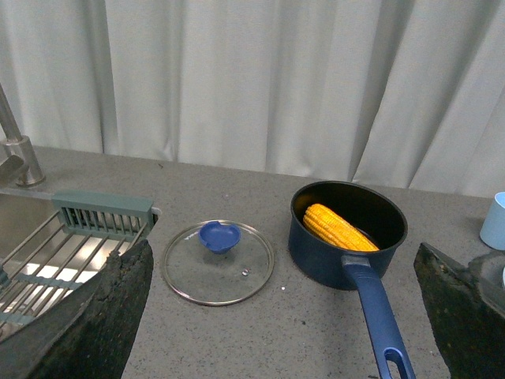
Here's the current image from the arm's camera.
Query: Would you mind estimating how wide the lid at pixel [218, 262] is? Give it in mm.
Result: I'd say 167 millimetres.
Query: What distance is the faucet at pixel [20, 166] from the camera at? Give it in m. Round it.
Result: About 0.58 metres.
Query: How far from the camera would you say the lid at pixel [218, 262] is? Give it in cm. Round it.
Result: Approximately 48 centimetres.
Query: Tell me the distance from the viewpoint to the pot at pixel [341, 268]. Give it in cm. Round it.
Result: 42 centimetres.
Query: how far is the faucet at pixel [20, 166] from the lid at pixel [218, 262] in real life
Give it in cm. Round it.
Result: Roughly 42 centimetres in a straight line.
